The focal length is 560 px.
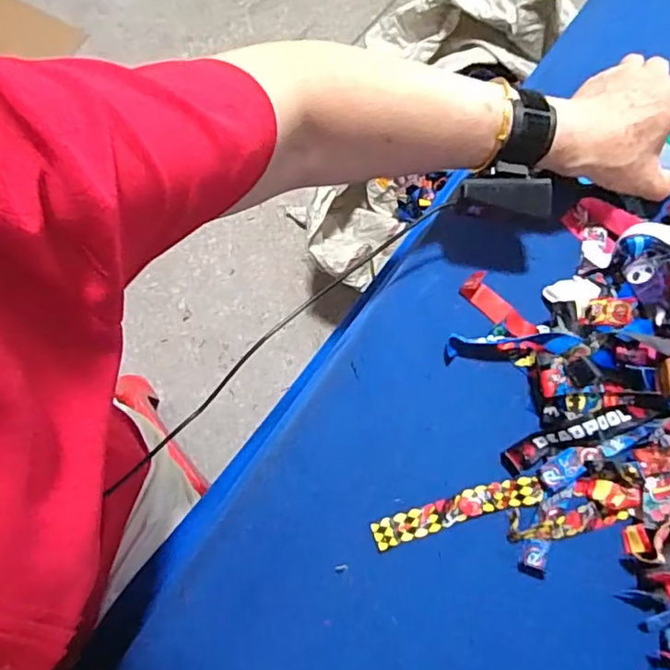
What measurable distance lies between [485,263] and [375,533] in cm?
24.5

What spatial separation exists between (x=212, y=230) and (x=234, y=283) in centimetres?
13.6

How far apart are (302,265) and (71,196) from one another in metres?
1.033

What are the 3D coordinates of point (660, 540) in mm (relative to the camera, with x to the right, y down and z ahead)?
(233, 148, 396)

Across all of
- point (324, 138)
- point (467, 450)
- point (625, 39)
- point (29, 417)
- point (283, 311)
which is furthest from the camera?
point (283, 311)

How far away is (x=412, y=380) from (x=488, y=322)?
80mm

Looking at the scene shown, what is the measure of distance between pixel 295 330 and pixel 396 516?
813 mm

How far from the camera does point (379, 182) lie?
108.4 cm

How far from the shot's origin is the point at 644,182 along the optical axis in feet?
1.533

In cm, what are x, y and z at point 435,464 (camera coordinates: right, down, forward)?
(7.9, 10.1, 43.3)

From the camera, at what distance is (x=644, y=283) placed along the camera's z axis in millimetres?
433

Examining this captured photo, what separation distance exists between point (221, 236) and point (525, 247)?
898 millimetres

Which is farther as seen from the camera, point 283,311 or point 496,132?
point 283,311

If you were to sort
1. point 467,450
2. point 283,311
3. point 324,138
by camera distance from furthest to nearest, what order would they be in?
point 283,311 → point 467,450 → point 324,138

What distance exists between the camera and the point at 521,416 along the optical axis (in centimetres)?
44.6

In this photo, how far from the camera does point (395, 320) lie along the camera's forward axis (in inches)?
18.45

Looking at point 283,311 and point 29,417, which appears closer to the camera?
point 29,417

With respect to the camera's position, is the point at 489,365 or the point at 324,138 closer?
the point at 324,138

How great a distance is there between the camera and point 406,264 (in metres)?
0.489

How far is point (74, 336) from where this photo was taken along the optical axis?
0.894 ft

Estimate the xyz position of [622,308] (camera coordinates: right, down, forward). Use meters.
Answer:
(0.218, -0.019, 0.428)

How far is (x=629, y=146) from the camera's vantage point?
0.434 metres

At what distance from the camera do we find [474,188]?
16.88 inches
